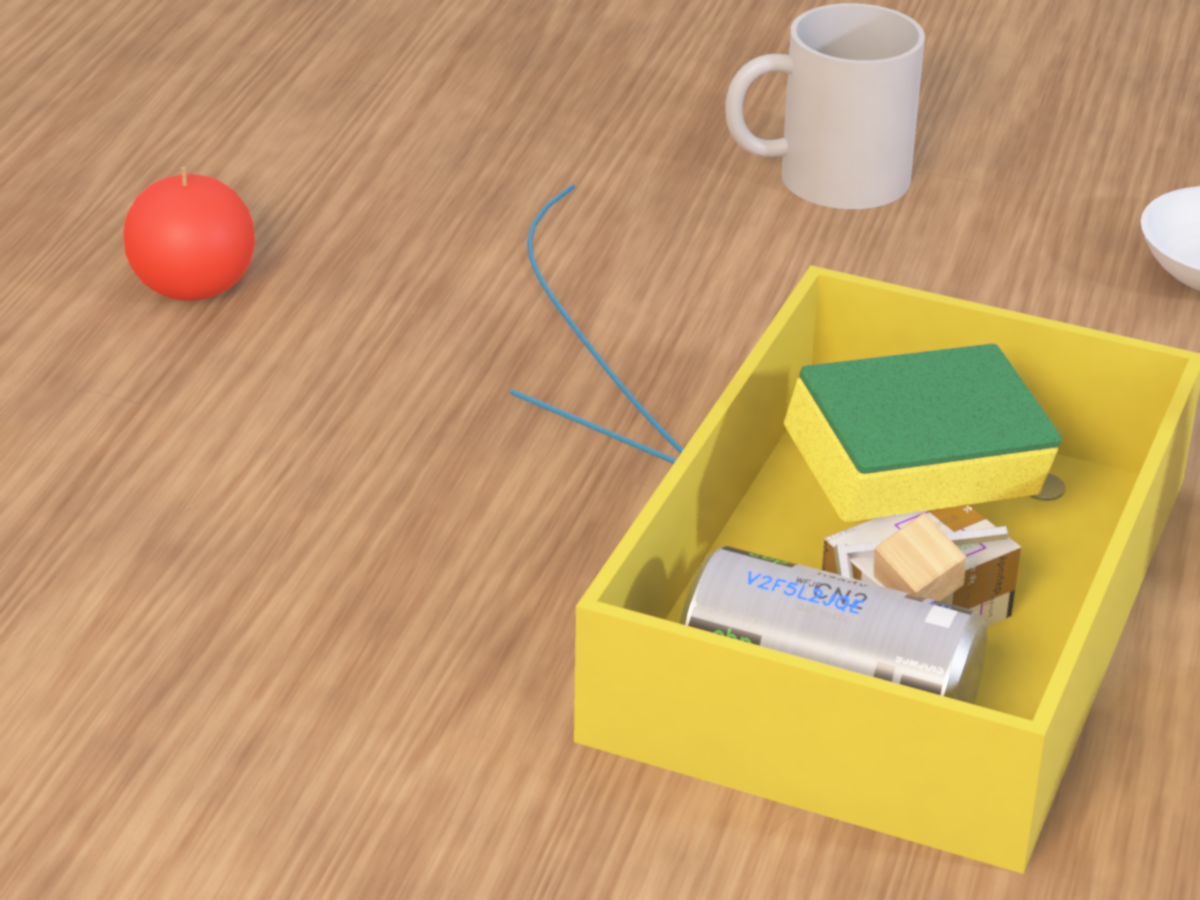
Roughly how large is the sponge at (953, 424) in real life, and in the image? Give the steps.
Real size ≈ 11.5 cm
Edge pixels: (798, 447), (1044, 412)
Size in pixels = √((1044 − 798)² + (447 − 412)²) = 248 px
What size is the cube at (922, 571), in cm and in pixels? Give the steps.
Real size ≈ 3.6 cm
Edge pixels: (896, 533), (942, 599)
Size in pixels = √((942 − 896)² + (599 − 533)²) = 80 px
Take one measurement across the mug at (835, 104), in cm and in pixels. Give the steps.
Real size ≈ 10.8 cm
Edge pixels: (727, 94), (916, 112)
Size in pixels = √((916 − 727)² + (112 − 94)²) = 190 px
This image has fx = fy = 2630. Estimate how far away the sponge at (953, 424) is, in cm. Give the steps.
Depth = focal length × real size ÷ size in pixels = 2630 × 11.5 ÷ 248 = 122.0 cm
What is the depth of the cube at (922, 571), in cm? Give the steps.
Depth = focal length × real size ÷ size in pixels = 2630 × 3.6 ÷ 80 = 118.3 cm
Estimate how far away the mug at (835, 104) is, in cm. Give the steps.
Depth = focal length × real size ÷ size in pixels = 2630 × 10.8 ÷ 190 = 149.5 cm
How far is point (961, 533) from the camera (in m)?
1.17
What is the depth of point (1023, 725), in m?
1.04
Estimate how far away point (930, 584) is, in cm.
113.1
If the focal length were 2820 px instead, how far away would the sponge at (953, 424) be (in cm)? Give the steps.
Depth = focal length × real size ÷ size in pixels = 2820 × 11.5 ÷ 248 = 130.8 cm
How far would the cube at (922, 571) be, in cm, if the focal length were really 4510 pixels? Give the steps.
Depth = focal length × real size ÷ size in pixels = 4510 × 3.6 ÷ 80 = 202.9 cm
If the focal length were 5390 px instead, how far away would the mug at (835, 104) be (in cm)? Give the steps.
Depth = focal length × real size ÷ size in pixels = 5390 × 10.8 ÷ 190 = 306.4 cm
